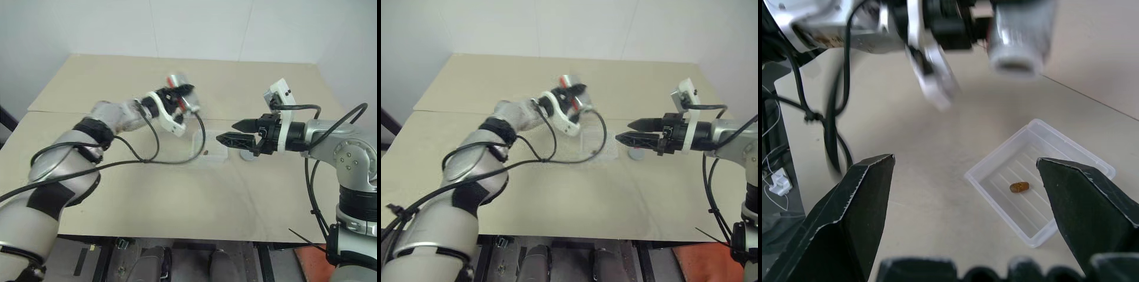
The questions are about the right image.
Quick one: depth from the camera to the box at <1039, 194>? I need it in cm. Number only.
25.2
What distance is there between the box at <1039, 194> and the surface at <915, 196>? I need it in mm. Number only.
146
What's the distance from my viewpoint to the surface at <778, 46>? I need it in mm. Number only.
230
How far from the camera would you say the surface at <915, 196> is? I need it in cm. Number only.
28.9
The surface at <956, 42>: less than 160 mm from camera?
no
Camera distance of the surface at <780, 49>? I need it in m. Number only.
0.234
